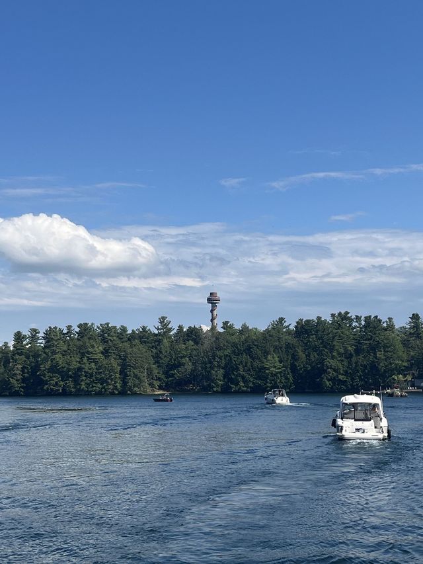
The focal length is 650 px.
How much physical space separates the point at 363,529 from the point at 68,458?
34.1 metres

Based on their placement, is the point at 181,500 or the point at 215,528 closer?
the point at 215,528

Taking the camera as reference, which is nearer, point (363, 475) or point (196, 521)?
point (196, 521)

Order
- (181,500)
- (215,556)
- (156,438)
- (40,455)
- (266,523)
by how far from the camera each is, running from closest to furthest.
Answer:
(215,556) → (266,523) → (181,500) → (40,455) → (156,438)

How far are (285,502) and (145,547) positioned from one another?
449 inches

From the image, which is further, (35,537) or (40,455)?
(40,455)

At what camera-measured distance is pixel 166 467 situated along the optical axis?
175 ft

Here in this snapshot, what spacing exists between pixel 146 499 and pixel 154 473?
377 inches

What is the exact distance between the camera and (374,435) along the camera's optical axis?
65.9m

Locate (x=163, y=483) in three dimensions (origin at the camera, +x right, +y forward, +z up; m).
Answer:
(-3.41, 46.25, -14.34)

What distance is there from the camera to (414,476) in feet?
157

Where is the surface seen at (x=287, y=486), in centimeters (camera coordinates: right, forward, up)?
(516, 4434, -1393)

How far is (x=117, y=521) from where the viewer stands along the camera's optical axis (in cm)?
3584

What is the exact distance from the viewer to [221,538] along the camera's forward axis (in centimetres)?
3170

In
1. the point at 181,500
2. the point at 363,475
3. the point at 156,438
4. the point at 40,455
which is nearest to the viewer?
the point at 181,500

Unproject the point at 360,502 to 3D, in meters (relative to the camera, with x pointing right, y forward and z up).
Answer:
(9.06, 39.53, -13.38)

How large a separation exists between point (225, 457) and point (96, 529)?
83.6 feet

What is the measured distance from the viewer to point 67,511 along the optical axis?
38188 millimetres

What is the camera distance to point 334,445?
64.3m

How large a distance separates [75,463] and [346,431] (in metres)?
27.1

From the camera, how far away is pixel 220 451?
2477 inches

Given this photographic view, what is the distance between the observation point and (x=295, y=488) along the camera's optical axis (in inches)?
1718

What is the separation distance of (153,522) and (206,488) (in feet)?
28.9
